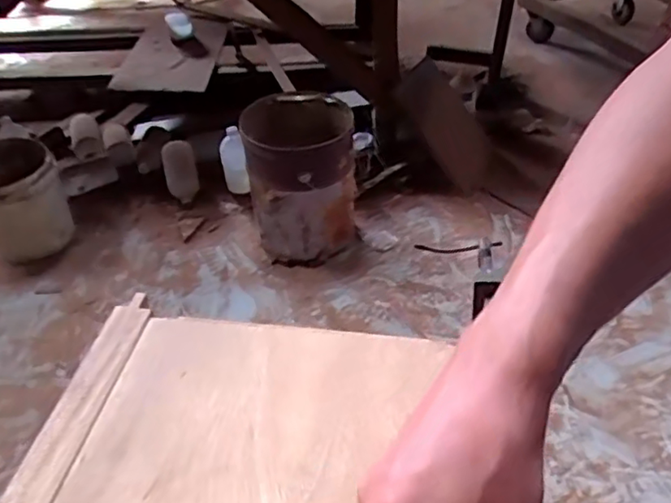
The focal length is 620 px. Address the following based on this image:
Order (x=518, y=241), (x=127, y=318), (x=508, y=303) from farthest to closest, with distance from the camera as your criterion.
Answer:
(x=518, y=241)
(x=127, y=318)
(x=508, y=303)

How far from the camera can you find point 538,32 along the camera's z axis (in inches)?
99.79

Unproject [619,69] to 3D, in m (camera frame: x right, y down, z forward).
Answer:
(1.198, -0.770, 2.618)

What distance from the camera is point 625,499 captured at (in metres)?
1.176

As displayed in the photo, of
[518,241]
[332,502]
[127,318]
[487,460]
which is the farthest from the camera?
[518,241]

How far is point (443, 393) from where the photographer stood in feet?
0.919

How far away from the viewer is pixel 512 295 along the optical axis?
0.288m

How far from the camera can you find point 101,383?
0.502 meters

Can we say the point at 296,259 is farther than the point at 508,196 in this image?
No

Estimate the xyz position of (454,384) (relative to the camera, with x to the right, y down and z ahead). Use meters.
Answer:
(0.054, 0.060, 0.279)

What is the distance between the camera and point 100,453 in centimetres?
44.1

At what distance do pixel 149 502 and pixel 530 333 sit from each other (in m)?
0.291

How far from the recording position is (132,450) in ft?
1.458

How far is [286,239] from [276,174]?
8.94 inches

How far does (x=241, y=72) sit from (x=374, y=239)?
717 millimetres

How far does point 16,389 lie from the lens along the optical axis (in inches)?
53.35

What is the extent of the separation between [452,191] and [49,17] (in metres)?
1.596

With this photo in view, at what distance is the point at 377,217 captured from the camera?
5.804 ft

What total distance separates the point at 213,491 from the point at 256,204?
116.3cm

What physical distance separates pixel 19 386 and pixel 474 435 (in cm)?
134.5

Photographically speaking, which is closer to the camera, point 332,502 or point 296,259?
point 332,502

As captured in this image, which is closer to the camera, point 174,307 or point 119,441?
point 119,441

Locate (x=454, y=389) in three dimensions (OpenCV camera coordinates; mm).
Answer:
(53, 62, 277)
